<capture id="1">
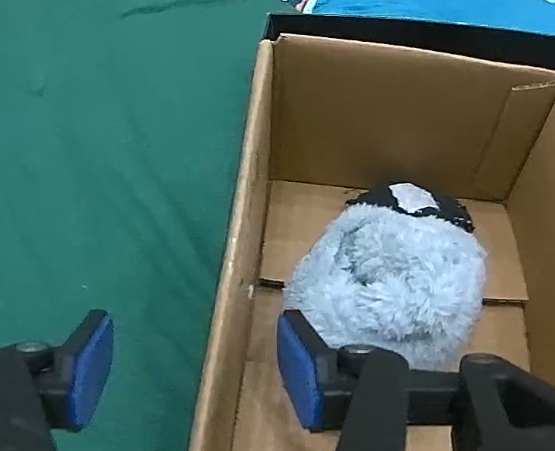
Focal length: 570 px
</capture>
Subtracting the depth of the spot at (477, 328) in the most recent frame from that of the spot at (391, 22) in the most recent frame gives 4.5 in.
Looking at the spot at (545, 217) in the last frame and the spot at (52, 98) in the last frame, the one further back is the spot at (52, 98) in the last frame.
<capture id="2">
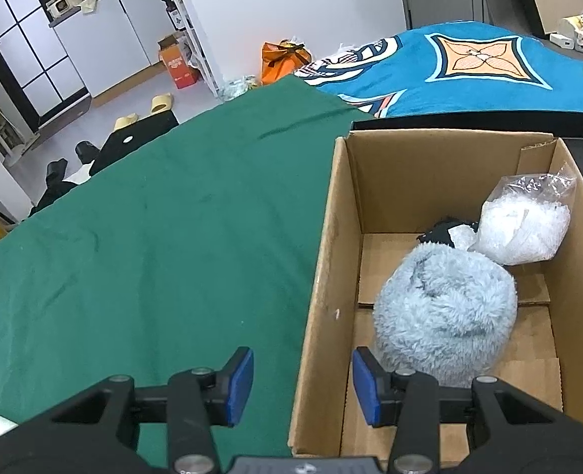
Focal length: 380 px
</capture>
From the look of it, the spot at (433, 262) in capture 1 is 8.1 in from the camera.
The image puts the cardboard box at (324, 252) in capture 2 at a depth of 7.0 in.
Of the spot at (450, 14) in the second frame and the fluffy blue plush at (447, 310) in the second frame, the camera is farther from the spot at (450, 14) in the second frame.
